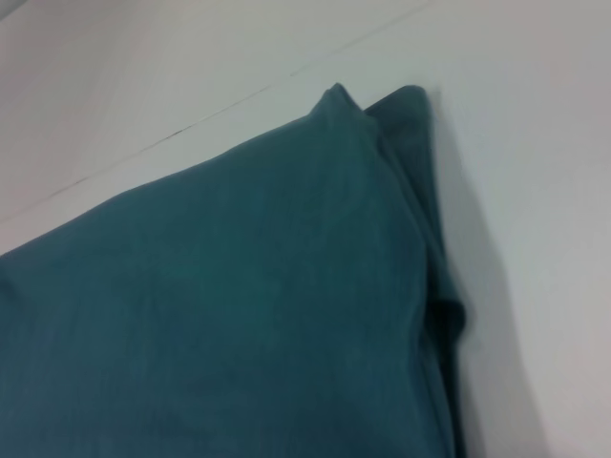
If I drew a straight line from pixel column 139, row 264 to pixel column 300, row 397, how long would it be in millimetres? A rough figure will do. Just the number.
174
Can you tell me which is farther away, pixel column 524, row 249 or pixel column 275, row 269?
pixel column 275, row 269
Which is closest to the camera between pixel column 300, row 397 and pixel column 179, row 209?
pixel column 300, row 397
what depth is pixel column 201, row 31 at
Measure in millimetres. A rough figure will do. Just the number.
559
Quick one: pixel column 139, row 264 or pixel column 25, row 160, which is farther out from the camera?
pixel column 25, row 160
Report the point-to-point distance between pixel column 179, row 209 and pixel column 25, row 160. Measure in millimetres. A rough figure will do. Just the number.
319
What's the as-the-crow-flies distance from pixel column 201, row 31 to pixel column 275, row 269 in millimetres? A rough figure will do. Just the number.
337
